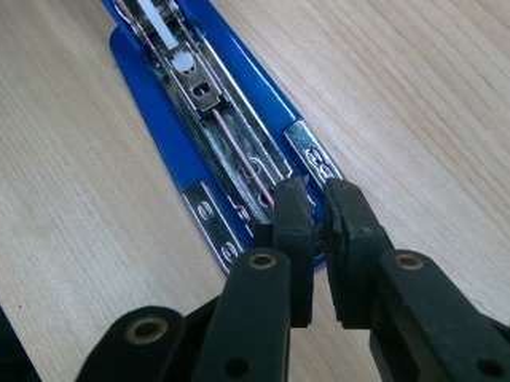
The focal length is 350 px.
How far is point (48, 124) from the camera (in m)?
0.153
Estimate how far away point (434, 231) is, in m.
0.133
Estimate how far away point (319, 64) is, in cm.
15.2
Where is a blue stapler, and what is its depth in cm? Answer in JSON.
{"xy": [236, 140], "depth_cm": 14.0}
